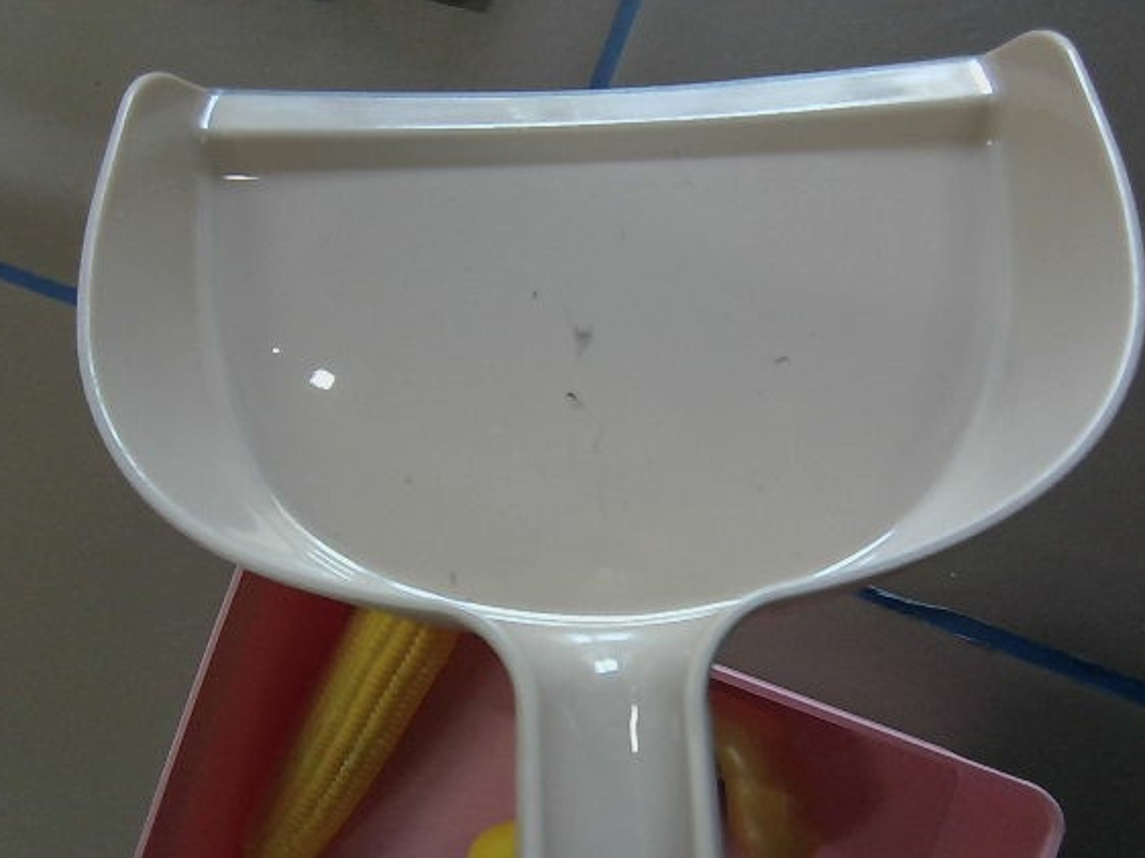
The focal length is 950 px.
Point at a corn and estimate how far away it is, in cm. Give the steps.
Position in the image: (390, 659)
Opposite edges: (294, 745), (369, 782)
Size in pixels = sqrt((369 - 294)**2 + (782 - 745)**2) = 84 px
Physical size ~ 3.9 cm
Depth = focal length * physical size / size in pixels = 950 * 3.9 / 84 = 44.1 cm
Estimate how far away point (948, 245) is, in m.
0.233
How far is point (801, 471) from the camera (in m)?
0.213
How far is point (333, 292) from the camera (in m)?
0.236
